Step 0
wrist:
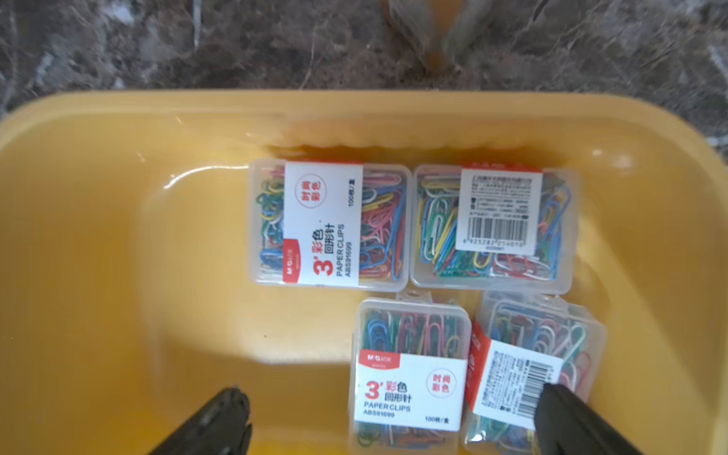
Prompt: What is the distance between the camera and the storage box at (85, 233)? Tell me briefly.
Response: Roughly 14.2 centimetres.

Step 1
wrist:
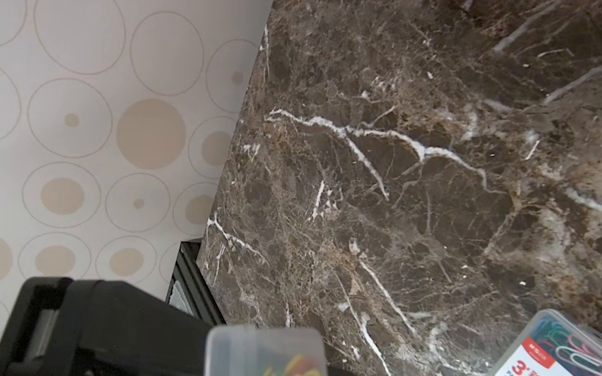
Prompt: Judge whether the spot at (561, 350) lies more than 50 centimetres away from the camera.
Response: No.

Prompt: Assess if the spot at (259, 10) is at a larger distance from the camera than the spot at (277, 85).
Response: Yes.

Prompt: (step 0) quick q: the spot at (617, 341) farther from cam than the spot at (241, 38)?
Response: No.

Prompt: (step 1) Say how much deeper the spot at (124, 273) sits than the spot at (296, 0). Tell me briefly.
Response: Around 17.6 centimetres, I think.

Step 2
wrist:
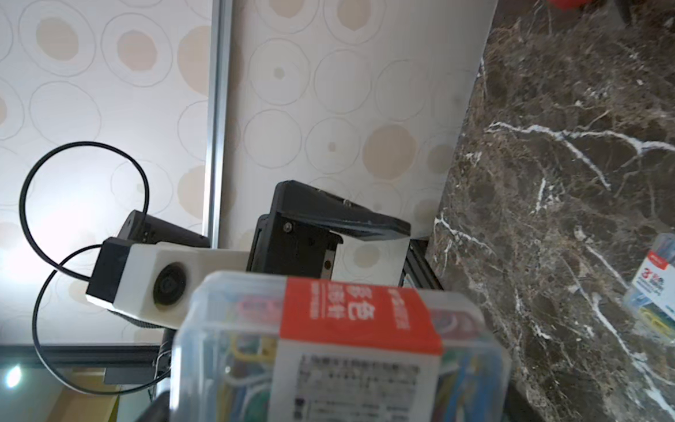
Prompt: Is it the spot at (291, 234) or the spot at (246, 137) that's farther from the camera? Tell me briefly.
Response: Looks like the spot at (246, 137).

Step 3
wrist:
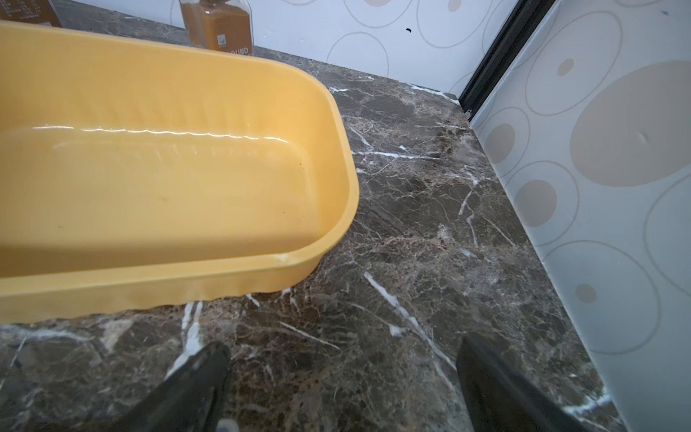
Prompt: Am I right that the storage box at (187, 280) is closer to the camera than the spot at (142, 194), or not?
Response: Yes.

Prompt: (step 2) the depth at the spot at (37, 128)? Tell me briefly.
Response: Depth: 61.5 centimetres.

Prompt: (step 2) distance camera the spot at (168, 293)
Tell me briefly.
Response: Depth: 19.2 centimetres.

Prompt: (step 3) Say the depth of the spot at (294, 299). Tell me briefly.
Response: 16.0 centimetres.

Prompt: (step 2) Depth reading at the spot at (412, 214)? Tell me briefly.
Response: Looks like 81.2 centimetres.

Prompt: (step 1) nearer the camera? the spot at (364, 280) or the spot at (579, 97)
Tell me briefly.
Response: The spot at (579, 97), by the look of it.

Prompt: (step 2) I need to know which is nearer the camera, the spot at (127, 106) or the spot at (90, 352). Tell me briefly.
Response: The spot at (127, 106) sits closer.

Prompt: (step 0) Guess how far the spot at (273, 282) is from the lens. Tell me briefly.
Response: Close to 14.2 centimetres.

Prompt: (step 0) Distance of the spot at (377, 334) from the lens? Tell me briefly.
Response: Looks like 14.1 centimetres.

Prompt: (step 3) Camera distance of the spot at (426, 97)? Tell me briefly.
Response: Somewhere near 36.6 centimetres.

